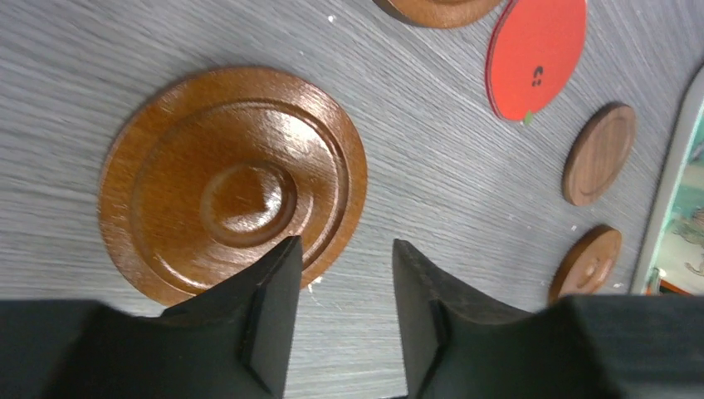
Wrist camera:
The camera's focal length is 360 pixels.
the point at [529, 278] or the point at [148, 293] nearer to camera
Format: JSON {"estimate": "point at [148, 293]"}
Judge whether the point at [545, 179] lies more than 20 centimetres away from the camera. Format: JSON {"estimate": true}
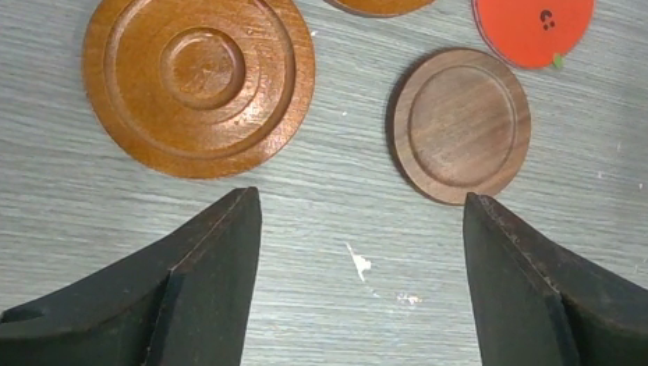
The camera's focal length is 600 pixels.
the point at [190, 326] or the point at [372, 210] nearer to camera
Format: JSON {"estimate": "point at [190, 326]"}
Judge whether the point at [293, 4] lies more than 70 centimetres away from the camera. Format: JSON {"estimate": false}
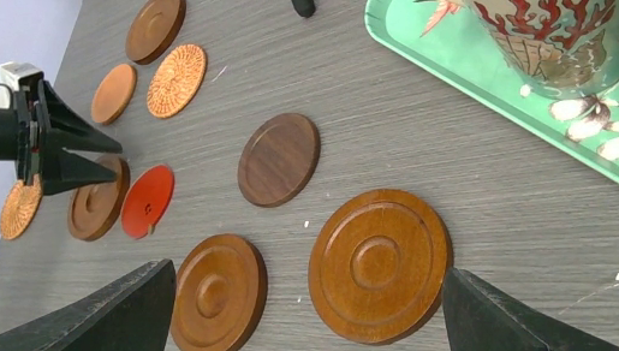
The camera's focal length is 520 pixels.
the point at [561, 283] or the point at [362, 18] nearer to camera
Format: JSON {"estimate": "point at [561, 283]"}
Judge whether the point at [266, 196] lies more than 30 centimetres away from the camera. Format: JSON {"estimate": true}
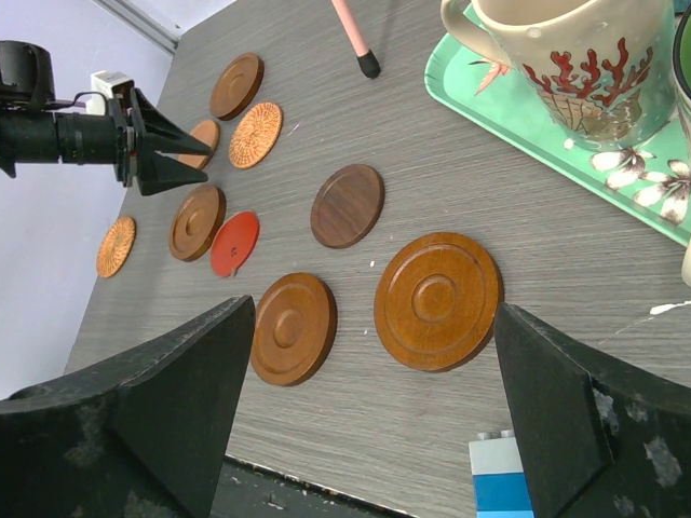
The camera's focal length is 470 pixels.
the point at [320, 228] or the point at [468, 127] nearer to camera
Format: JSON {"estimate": "point at [468, 127]"}
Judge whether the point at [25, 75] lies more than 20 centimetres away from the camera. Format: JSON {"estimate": true}
